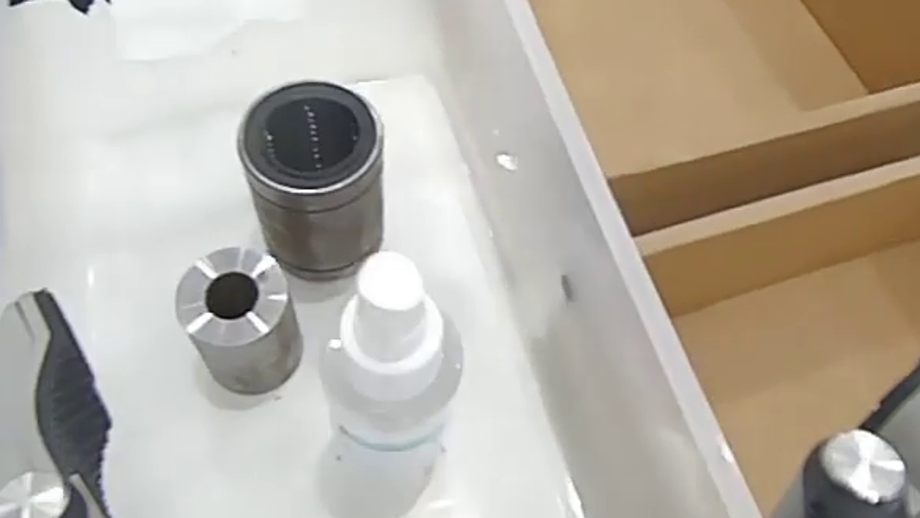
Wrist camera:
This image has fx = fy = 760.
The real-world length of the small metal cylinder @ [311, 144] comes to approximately 0.077 m.
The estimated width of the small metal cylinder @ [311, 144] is 0.046 m.
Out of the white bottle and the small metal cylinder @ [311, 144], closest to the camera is the white bottle.
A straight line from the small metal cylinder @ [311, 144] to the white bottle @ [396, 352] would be 0.138 m long.
